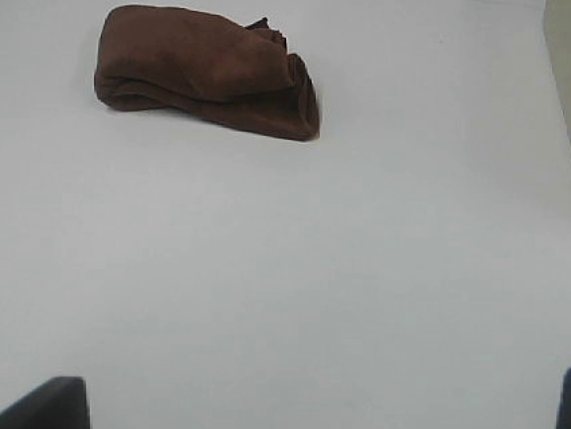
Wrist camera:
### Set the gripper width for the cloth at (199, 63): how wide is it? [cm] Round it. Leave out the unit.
8

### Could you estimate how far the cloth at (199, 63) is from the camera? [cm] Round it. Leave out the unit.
52

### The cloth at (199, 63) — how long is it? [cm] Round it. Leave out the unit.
17

